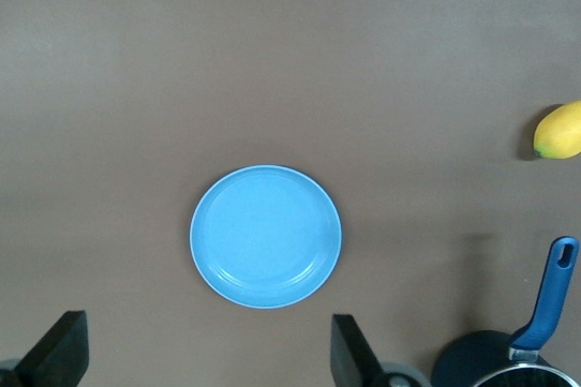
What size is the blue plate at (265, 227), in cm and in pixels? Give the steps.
Real size ≈ 20.0 cm
Edge pixels: (190, 236), (341, 236)
Size in the image = 341 - 190 = 151 px
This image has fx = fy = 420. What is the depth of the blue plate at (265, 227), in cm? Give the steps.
Depth = focal length * real size / size in the image = 420 * 20.0 / 151 = 55.6 cm
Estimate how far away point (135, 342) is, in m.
0.602
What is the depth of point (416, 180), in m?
0.548
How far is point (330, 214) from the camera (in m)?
0.545
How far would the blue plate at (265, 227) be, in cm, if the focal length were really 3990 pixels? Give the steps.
Depth = focal length * real size / size in the image = 3990 * 20.0 / 151 = 528.5 cm
